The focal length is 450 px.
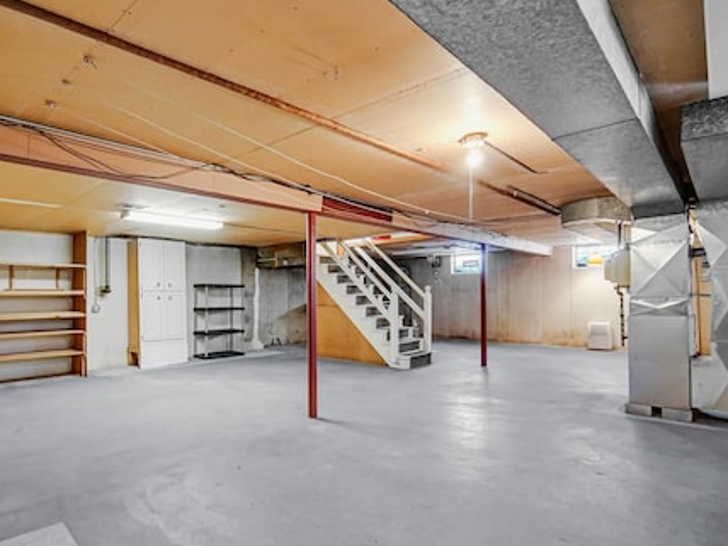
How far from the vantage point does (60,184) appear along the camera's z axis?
138 inches

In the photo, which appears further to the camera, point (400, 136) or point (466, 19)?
point (400, 136)

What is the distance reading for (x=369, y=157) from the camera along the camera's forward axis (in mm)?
3378

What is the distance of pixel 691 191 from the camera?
4.64 meters

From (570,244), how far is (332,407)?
7080mm

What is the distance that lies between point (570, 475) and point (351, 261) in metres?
6.01

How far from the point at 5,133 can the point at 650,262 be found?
17.1 feet

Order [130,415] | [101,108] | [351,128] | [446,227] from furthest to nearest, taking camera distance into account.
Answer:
[446,227] → [130,415] → [351,128] → [101,108]

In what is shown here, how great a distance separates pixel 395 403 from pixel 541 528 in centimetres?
248

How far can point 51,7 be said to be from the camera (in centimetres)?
147

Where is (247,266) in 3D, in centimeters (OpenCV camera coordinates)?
(-243, -13, 882)

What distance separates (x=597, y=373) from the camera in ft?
22.4

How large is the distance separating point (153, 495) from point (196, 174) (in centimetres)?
224

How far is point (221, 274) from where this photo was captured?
27.3ft

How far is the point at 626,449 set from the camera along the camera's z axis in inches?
139

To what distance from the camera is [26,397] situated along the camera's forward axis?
449 centimetres

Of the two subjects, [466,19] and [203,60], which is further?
[203,60]

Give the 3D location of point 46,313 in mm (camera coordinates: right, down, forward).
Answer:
(-4333, 551, 5446)

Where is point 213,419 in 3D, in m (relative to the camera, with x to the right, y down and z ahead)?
(-1.40, 1.34, 3.85)

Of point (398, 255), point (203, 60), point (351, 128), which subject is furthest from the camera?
point (398, 255)

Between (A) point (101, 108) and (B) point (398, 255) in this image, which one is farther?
(B) point (398, 255)

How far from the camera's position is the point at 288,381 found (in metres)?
5.68

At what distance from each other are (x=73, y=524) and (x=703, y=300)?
9660 mm
